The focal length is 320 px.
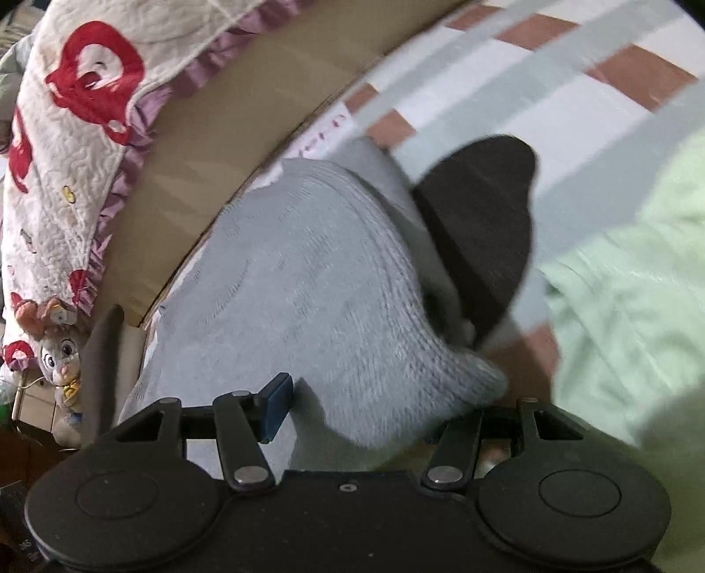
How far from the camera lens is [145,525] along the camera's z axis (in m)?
0.037

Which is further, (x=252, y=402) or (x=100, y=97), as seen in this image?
(x=100, y=97)

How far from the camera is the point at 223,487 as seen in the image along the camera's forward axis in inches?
2.05

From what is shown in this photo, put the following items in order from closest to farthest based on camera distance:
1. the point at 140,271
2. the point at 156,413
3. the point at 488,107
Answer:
the point at 156,413, the point at 488,107, the point at 140,271

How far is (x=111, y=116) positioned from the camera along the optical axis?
1.208ft

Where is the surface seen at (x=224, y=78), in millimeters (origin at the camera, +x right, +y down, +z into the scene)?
(-194, -342, 397)

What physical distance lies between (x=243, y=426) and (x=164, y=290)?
74.4 cm

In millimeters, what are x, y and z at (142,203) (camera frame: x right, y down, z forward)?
(-417, -197, 549)

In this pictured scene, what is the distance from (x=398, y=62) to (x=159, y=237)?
576mm

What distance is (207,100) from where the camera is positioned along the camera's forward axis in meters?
0.421

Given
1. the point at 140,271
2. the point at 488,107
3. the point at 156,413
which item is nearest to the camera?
the point at 156,413

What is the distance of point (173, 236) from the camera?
0.625m

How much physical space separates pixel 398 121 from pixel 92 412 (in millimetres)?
695

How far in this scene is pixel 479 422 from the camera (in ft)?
0.260

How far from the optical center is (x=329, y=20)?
34.7cm

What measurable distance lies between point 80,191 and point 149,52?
1.043 ft

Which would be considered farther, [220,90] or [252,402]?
[220,90]

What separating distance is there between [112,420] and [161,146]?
0.529 meters

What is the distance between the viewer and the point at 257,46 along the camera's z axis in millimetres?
367

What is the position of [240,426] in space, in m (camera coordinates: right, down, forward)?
(-0.027, 0.031, 0.075)

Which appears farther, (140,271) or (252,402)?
(140,271)

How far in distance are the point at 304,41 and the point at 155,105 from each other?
234mm

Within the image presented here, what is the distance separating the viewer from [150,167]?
19.41 inches
